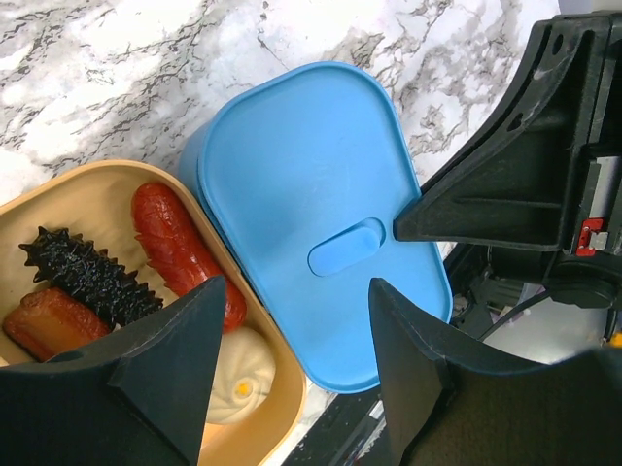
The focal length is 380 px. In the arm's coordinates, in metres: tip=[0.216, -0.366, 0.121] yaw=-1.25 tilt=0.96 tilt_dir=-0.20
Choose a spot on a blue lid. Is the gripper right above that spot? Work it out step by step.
Blue lid: pixel (307, 179)
Spot straight below the gripper: (237, 267)
Error right in the picture ~ 0.030 m
Error up in the picture ~ 0.045 m
Picture right, in the arm's axes = (cos(yaw), sin(yaw)) = (cos(-1.25), sin(-1.25)) = (0.315, -0.949)
Picture up, in the arm's axes = (-sin(yaw), cos(yaw)) = (0.949, 0.315)
Move = error right * picture right + error up * picture up = 0.030 * (0.315, -0.949) + 0.045 * (0.949, 0.315) = (0.052, -0.014) m
Target = tip + move = (0.216, -0.366) + (0.052, -0.014) = (0.268, -0.380) m
Length of the move = sqrt(0.052**2 + (-0.014)**2) = 0.054 m
Lined up (within 0.02 m)? 0.054 >= 0.02, so no
